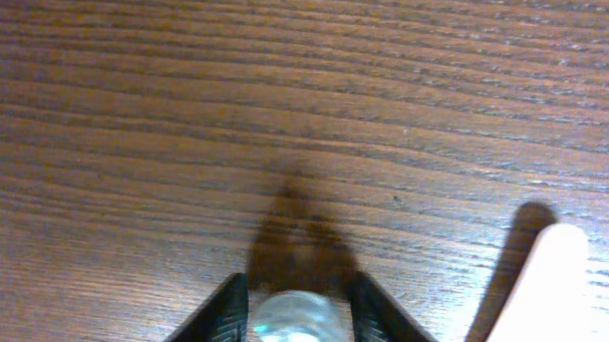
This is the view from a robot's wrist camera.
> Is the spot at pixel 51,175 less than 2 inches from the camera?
no
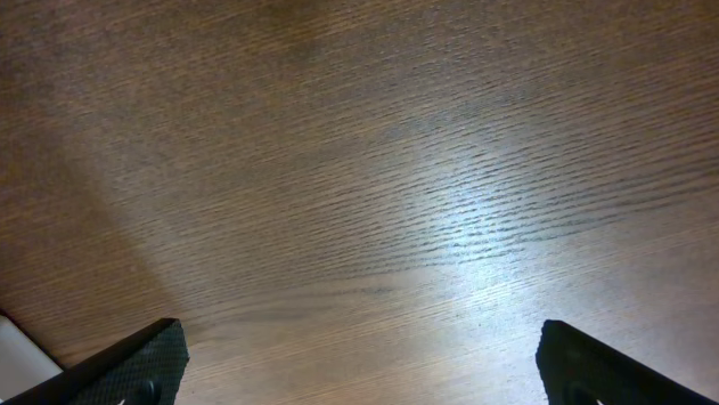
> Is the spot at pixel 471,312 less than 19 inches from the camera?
yes
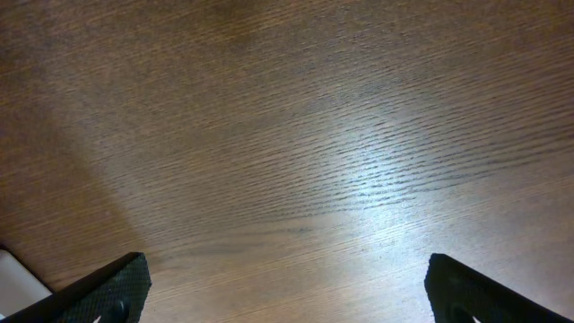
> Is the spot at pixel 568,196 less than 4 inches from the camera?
no
